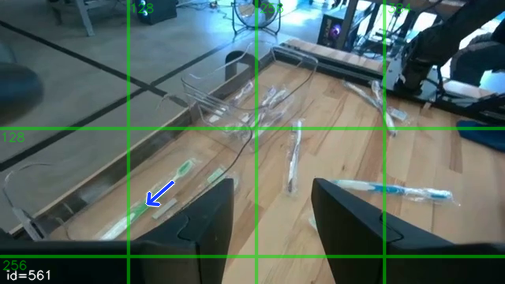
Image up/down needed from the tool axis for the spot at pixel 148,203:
down
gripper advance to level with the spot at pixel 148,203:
0.22 m
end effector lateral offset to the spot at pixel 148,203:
0.16 m left
